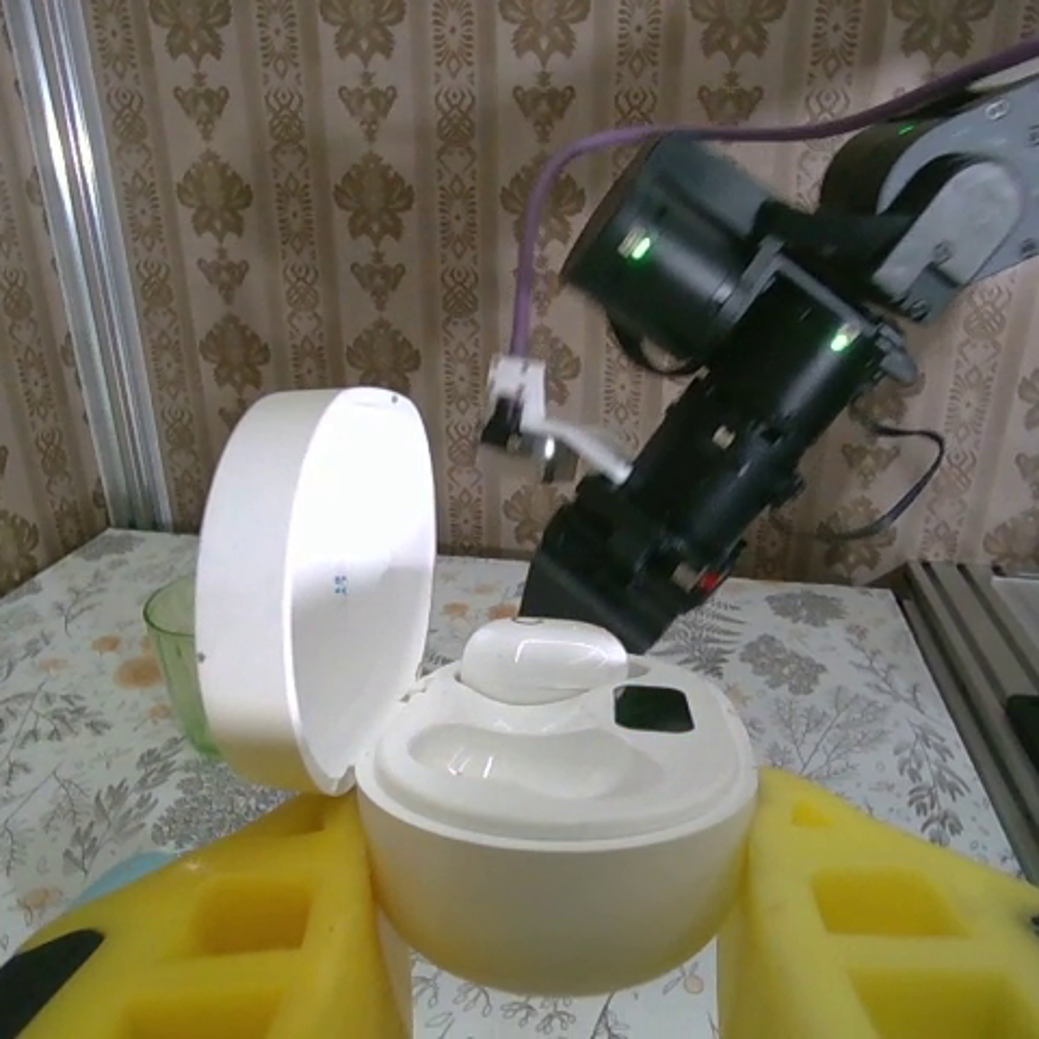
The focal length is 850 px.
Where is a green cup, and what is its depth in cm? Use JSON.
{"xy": [167, 615], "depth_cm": 48.0}
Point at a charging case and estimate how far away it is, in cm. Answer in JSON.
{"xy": [553, 788], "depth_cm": 7.6}
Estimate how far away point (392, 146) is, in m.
0.67
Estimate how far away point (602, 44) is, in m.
0.62
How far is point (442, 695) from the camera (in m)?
0.09
